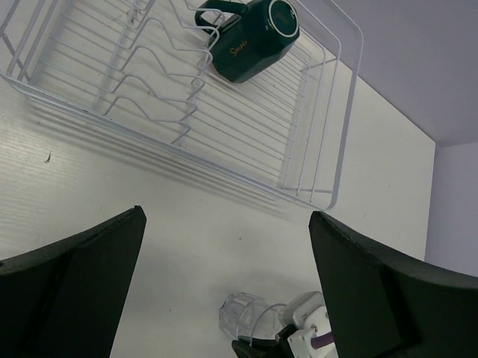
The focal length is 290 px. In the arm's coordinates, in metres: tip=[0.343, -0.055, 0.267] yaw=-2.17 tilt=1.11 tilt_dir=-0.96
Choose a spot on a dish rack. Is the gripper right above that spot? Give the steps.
Dish rack: at (122, 65)
Where the gripper would land: (115, 213)
Gap right in the picture ≈ -0.004 m
Gap up in the picture ≈ 0.189 m
Picture right, in the arm's axes = (cos(yaw), sin(yaw)) = (cos(-2.17), sin(-2.17)) = (-0.564, -0.826)
Picture up, in the arm's axes = (-sin(yaw), cos(yaw)) = (0.826, -0.564)
Move = gap right × picture right + gap up × picture up = -0.004 × (-0.564, -0.826) + 0.189 × (0.826, -0.564) = (0.158, -0.103) m
New position = tip + move = (0.343, -0.055) + (0.158, -0.103) = (0.501, -0.158) m
Length of the move = √(0.158² + (-0.103)²) = 0.189 m
Lined up (within 0.02 m)? 0.189 ≥ 0.02, so no
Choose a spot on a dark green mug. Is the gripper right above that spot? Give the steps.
Dark green mug: at (261, 31)
Where the gripper would land: (115, 213)
Gap right in the picture ≈ 0.122 m
Gap up in the picture ≈ 0.214 m
Picture right, in the arm's axes = (cos(yaw), sin(yaw)) = (cos(-2.17), sin(-2.17)) = (-0.564, -0.826)
Picture up, in the arm's axes = (-sin(yaw), cos(yaw)) = (0.826, -0.564)
Move = gap right × picture right + gap up × picture up = 0.122 × (-0.564, -0.826) + 0.214 × (0.826, -0.564) = (0.108, -0.221) m
New position = tip + move = (0.343, -0.055) + (0.108, -0.221) = (0.451, -0.276) m
Length of the move = √(0.108² + (-0.221)²) = 0.246 m
Lined up (within 0.02 m)? 0.246 ≥ 0.02, so no
